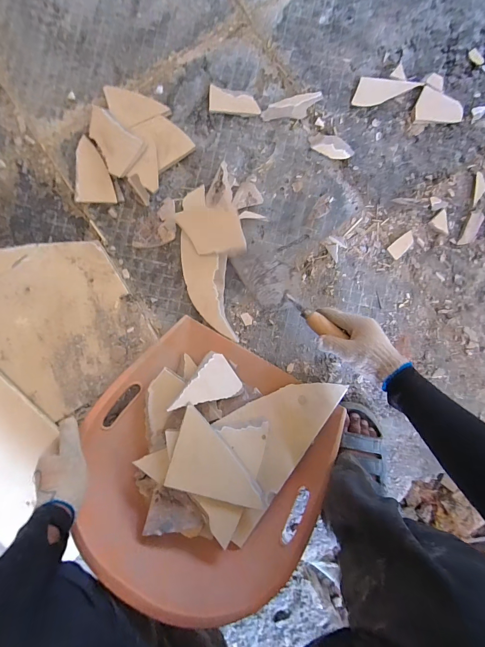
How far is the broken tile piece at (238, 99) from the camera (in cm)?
60.1
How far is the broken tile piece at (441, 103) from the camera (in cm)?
58.9
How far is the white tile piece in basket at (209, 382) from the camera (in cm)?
53.9
